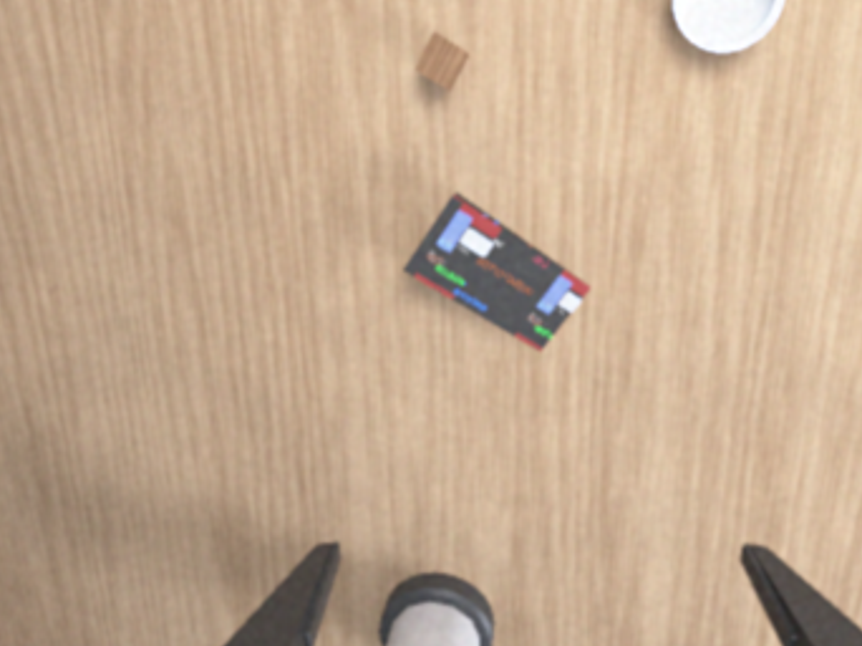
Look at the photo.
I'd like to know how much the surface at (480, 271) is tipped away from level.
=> about 13°
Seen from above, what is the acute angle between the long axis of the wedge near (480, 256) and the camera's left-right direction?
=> about 33°
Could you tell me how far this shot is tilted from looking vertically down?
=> about 21°
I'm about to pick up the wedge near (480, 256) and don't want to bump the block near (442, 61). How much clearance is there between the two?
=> about 6 cm
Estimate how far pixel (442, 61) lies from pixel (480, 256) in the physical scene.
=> about 12 cm
